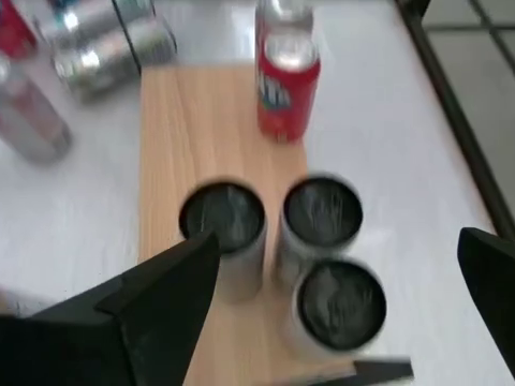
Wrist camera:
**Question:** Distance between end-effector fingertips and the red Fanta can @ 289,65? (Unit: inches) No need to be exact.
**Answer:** 10 inches

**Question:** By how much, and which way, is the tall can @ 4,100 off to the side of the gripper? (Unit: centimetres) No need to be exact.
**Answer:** 31 centimetres left

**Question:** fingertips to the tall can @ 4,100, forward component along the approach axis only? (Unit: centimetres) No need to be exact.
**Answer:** 26 centimetres

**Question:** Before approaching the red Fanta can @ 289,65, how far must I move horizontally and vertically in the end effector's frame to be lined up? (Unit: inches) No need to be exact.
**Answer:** 1 inch left, 2 inches up

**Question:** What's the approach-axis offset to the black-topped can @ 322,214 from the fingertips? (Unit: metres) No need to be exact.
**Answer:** 0.12 metres

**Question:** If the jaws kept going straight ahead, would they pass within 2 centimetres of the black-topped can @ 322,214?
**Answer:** No

